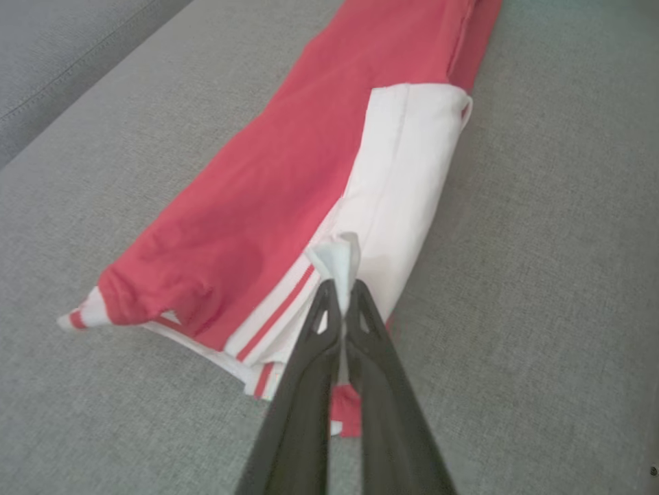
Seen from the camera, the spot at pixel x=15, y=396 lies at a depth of 173 millimeters.
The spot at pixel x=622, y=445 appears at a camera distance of 137 millimeters.
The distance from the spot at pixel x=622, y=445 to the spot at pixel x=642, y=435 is 11 millimeters.
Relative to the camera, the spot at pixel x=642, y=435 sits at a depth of 138 millimeters.
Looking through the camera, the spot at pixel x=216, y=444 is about 150 millimeters away.
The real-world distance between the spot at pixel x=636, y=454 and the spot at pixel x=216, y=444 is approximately 190 millimeters.
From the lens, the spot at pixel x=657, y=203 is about 188 millimeters away.
